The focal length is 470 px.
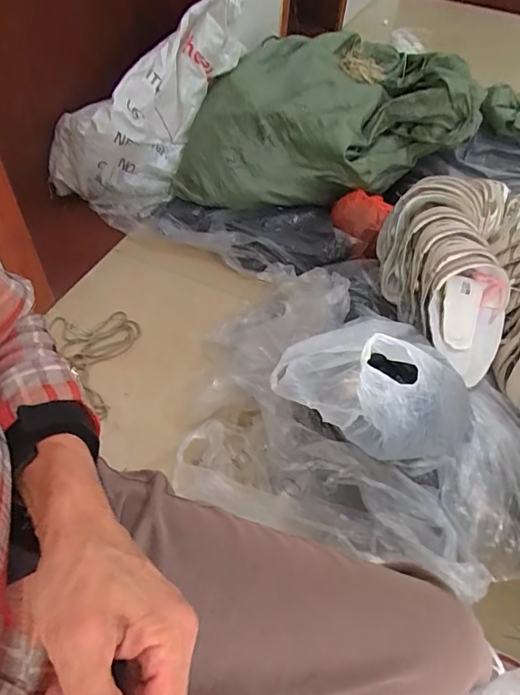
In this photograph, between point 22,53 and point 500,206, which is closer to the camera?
point 500,206

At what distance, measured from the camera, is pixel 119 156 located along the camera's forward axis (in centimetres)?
126.7

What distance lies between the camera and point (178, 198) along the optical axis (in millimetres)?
1257

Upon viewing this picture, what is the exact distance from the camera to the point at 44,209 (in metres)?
1.313

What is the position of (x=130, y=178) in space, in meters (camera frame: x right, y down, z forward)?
(-0.355, -0.462, 1.287)

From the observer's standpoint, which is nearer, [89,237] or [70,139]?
[70,139]

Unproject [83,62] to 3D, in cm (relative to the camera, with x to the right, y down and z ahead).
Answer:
(-46.5, -75.0, 123.5)

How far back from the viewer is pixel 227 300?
1.211 m

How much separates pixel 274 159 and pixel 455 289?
607 mm

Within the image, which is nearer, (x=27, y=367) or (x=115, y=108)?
(x=27, y=367)

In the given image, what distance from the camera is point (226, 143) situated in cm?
123.1

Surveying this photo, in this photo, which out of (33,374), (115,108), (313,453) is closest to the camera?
(33,374)

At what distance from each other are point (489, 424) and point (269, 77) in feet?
3.309

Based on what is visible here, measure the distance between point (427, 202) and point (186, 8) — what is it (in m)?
0.837

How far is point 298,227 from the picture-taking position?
1196 mm

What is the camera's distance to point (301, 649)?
0.358m

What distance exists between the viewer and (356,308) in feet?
2.977

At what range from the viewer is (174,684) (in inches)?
8.01

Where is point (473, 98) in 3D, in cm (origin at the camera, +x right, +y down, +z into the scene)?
(53.9, -62.6, 116.9)

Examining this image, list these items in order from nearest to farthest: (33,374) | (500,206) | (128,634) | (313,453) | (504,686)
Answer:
1. (128,634)
2. (33,374)
3. (504,686)
4. (313,453)
5. (500,206)

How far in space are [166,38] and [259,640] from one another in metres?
1.305

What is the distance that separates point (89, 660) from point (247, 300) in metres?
1.021

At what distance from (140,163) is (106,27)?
333 mm
